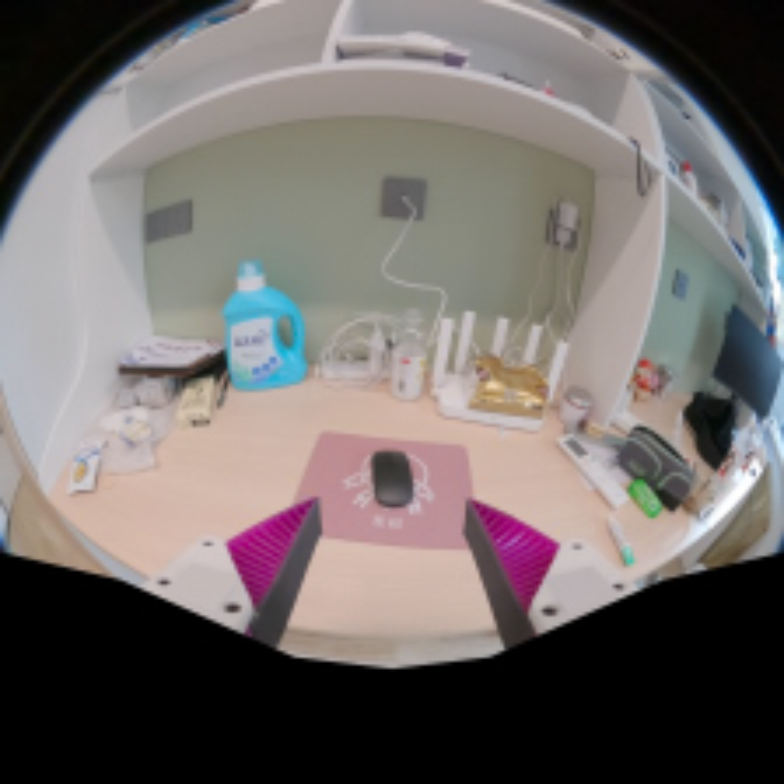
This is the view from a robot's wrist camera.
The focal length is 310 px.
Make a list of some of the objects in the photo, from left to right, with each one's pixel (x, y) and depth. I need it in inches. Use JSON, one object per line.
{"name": "clear plastic bag", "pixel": [155, 393], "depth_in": 20.3}
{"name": "blue detergent bottle", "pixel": [257, 358], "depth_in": 23.6}
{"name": "pink mouse pad", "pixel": [337, 470], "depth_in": 18.3}
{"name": "black computer mouse", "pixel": [390, 470], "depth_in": 17.7}
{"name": "clear plastic bottle", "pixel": [407, 351], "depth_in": 23.0}
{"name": "white wifi router", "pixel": [453, 390], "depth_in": 24.7}
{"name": "gold foil package", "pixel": [502, 390], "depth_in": 22.2}
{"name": "white remote control", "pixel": [572, 446], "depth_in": 20.3}
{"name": "small glass jar", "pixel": [575, 404], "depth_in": 22.6}

